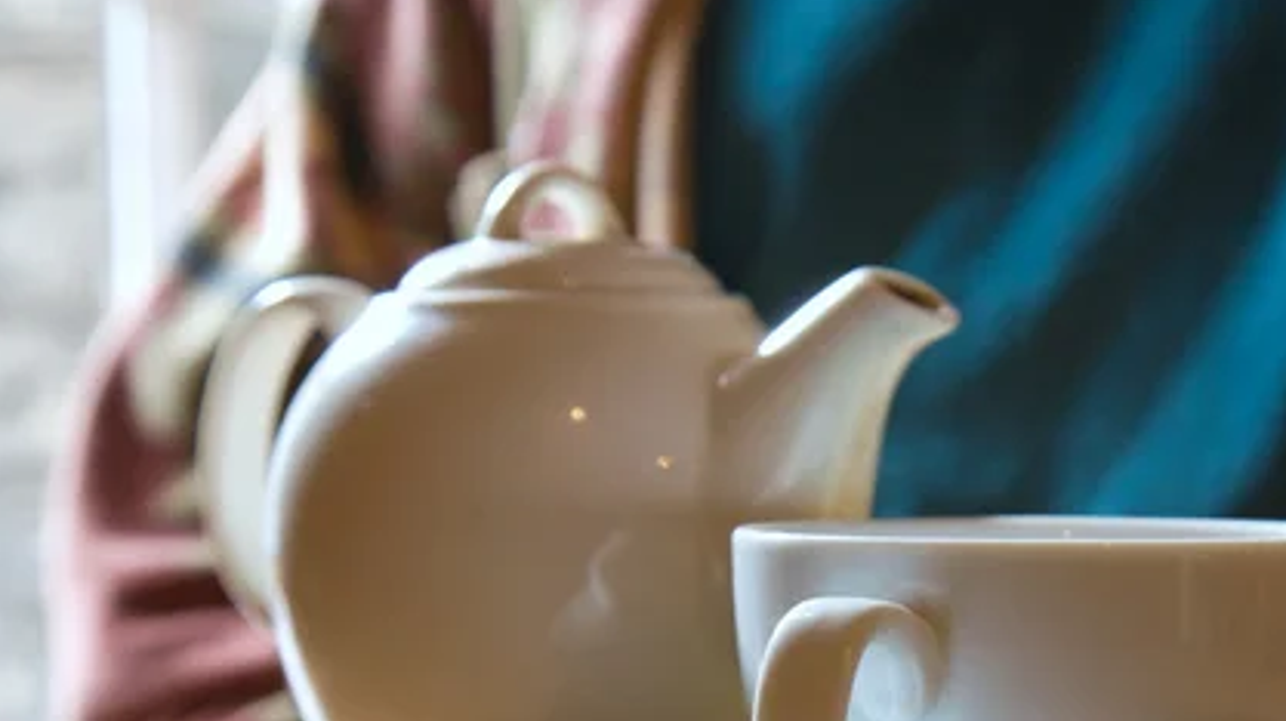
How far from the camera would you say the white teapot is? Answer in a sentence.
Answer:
The camera sees the white teapot at a depth of 22.1 inches.
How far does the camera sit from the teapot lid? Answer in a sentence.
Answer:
The teapot lid appears at a camera distance of 22.7 inches.
